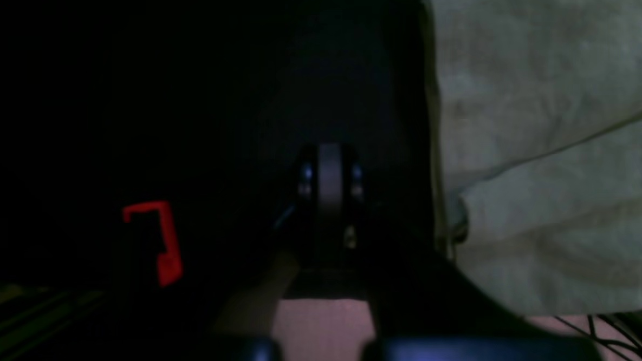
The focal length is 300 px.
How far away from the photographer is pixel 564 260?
5.91 inches

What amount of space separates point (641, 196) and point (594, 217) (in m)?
0.024

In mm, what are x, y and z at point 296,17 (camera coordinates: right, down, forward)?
(-14, -93, 167)

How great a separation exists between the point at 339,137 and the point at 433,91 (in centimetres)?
5.6

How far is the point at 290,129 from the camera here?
173 millimetres

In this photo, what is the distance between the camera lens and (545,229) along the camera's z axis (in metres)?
0.150

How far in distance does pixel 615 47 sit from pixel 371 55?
11.8 centimetres

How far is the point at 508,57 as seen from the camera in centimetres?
14.7

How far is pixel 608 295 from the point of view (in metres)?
0.148

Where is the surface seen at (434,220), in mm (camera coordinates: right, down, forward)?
(63, 22, 162)

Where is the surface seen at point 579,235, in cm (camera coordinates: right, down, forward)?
(13.3, 2.8, 14.8)

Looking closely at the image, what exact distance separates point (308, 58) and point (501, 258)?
15.2 cm

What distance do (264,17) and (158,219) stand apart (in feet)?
0.454

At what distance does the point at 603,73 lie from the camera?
14.0 cm

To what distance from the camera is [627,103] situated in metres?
0.140

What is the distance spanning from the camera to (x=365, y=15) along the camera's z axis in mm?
160

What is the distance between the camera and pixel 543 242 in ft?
0.496

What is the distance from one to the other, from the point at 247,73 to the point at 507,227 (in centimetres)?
16.8
